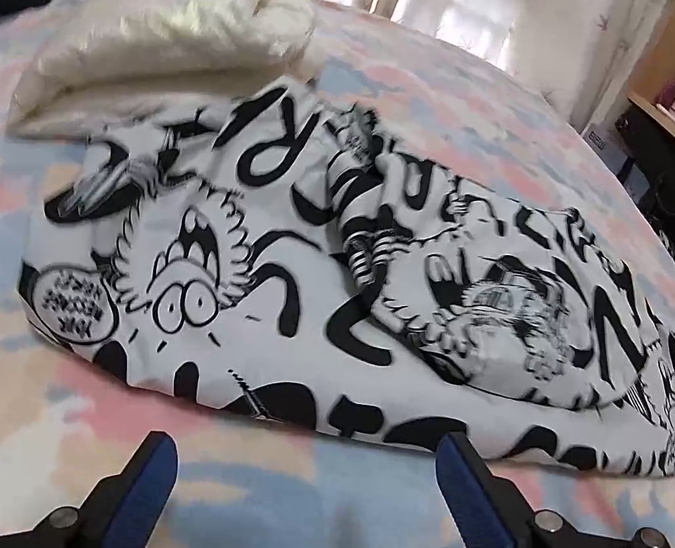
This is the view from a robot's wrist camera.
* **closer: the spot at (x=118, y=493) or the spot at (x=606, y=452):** the spot at (x=118, y=493)
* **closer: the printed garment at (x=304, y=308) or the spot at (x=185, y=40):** the printed garment at (x=304, y=308)
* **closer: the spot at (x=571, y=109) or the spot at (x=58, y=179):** the spot at (x=58, y=179)
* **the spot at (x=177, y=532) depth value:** 140 mm
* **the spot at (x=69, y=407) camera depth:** 160 mm
